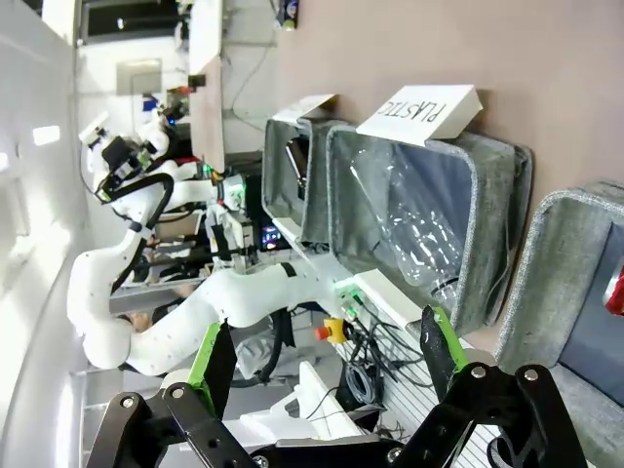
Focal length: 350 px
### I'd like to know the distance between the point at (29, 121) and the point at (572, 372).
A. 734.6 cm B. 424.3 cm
B

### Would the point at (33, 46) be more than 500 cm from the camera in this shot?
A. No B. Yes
A

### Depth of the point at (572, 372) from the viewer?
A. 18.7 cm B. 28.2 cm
B

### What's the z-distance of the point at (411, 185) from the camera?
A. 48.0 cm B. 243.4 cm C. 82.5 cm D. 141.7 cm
A

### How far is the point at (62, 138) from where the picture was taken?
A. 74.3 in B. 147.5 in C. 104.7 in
B

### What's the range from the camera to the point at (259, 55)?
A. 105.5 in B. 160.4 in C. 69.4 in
C

